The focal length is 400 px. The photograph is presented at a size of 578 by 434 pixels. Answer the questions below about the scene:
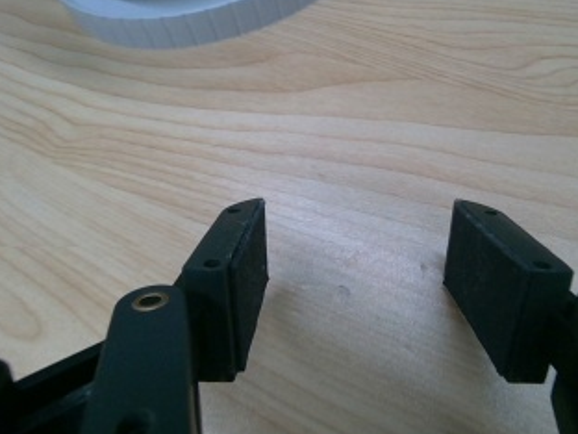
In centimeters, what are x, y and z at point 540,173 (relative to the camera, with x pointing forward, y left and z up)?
(11.9, -7.8, 1.4)

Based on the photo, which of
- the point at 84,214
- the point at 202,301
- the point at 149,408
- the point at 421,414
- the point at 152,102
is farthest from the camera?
the point at 152,102

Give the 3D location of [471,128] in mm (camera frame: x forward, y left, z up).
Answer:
(133, -62, 30)

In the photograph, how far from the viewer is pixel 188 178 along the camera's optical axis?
0.146 metres

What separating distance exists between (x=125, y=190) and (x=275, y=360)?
0.083 metres

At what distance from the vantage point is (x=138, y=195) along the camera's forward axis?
146 millimetres

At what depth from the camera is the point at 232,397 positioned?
4.15 inches

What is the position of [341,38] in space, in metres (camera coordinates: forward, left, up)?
(0.170, -0.023, 0.076)

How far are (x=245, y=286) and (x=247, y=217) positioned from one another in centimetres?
1.8

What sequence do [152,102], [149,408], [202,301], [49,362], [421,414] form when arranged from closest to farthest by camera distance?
[149,408]
[202,301]
[421,414]
[49,362]
[152,102]

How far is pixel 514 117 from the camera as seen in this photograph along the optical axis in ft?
0.431

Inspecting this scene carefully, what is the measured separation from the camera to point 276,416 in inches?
3.96

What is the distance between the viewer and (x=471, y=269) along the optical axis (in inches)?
3.23

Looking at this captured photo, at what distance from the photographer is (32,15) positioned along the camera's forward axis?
0.749 feet

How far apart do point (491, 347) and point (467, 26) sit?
0.138m

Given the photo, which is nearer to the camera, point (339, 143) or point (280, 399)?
point (280, 399)

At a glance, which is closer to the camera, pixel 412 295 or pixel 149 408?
pixel 149 408

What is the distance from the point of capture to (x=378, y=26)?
0.169m

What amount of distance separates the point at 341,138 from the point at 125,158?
0.269 feet

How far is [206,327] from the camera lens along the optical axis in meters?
0.074

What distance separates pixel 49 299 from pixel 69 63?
0.397 feet

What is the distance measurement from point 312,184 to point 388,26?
0.085 m

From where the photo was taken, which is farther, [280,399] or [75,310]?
[75,310]
